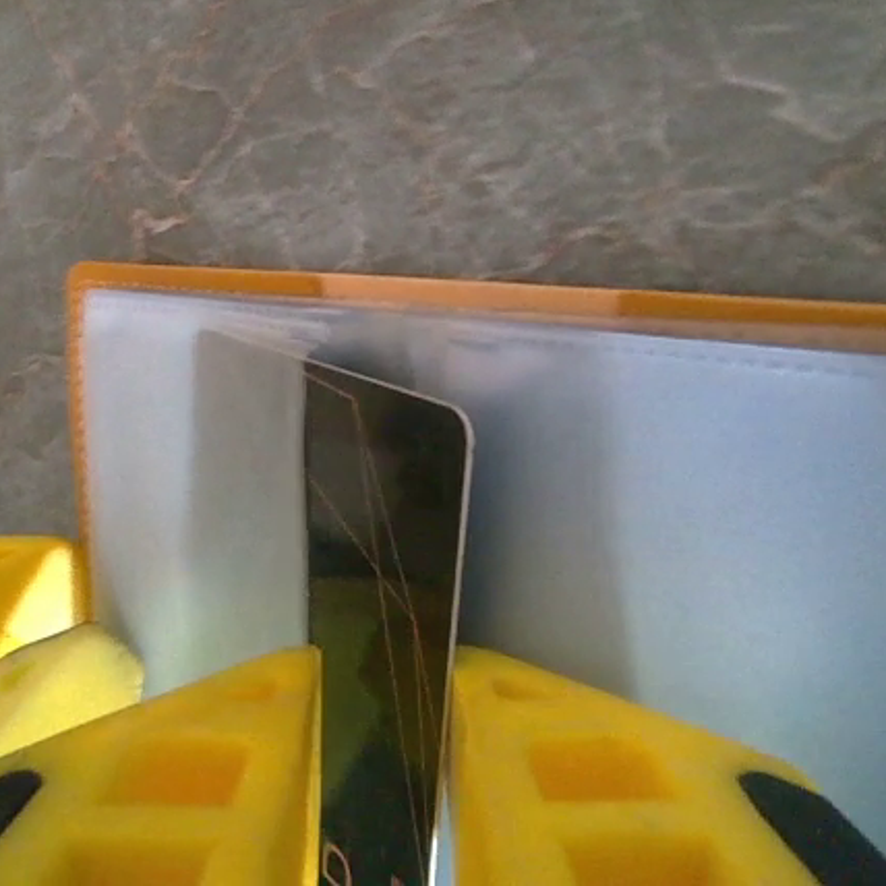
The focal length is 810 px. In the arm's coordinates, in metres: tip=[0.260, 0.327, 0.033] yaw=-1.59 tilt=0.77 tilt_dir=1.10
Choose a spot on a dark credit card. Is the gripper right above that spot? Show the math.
Dark credit card: at (381, 514)
Going straight down, the gripper lands at: (388, 686)
Error right in the picture ≈ -0.002 m
Error up in the picture ≈ 0.020 m
Picture right, in the arm's axes = (cos(yaw), sin(yaw)) = (cos(-1.59), sin(-1.59)) = (-0.019, -1.000)
Picture up, in the arm's axes = (-sin(yaw), cos(yaw)) = (1.000, -0.019)
Move = error right × picture right + error up × picture up = -0.002 × (-0.019, -1.000) + 0.020 × (1.000, -0.019) = (0.020, 0.002) m
New position = tip + move = (0.260, 0.327) + (0.020, 0.002) = (0.280, 0.329) m
Distance to move = √(0.020² + 0.002²) = 0.02010 m
Lined up (within 0.02 m)? 0.02010 ≥ 0.02, so no
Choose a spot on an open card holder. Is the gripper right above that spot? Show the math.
Open card holder: at (543, 297)
Going straight down, the gripper lands at: (388, 686)
Error right in the picture ≈ 0.010 m
Error up in the picture ≈ 0.045 m
Picture right, in the arm's axes = (cos(yaw), sin(yaw)) = (cos(-1.59), sin(-1.59)) = (-0.019, -1.000)
Picture up, in the arm's axes = (-sin(yaw), cos(yaw)) = (1.000, -0.019)
Move = error right × picture right + error up × picture up = 0.010 × (-0.019, -1.000) + 0.045 × (1.000, -0.019) = (0.045, -0.011) m
New position = tip + move = (0.260, 0.327) + (0.045, -0.011) = (0.305, 0.316) m
Distance to move = √(0.045² + (-0.011)²) = 0.046 m
Lined up (within 0.02 m)? 0.046 ≥ 0.02, so no
